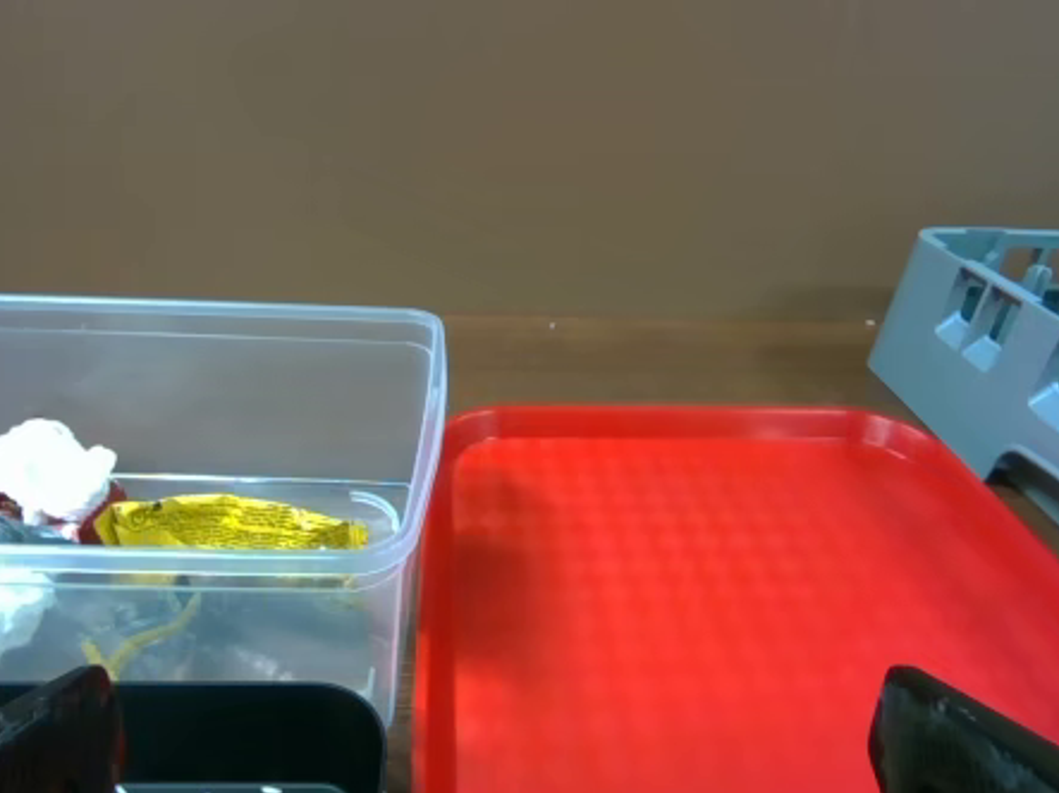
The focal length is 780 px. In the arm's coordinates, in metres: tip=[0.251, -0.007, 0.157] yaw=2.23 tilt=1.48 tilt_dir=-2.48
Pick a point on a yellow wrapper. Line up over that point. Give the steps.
Yellow wrapper: pixel (185, 521)
Spot straight below the gripper: below the image
Error right in the image ≈ -0.124 m
Error up in the image ≈ 0.187 m
Image right, in the arm's axes = (cos(yaw), sin(yaw)) = (cos(2.23), sin(2.23)) = (-0.612, 0.790)
Image up, in the arm's axes = (-sin(yaw), cos(yaw)) = (-0.790, -0.612)
Move = error right × image right + error up × image up = -0.124 × (-0.612, 0.790) + 0.187 × (-0.790, -0.612) = (-0.072, -0.212) m
New position = tip + move = (0.251, -0.007) + (-0.072, -0.212) = (0.179, -0.219) m
Distance to move = √((-0.072)² + (-0.212)²) = 0.224 m
Lined up already (within 0.02 m)? 0.224 ≥ 0.02, so no
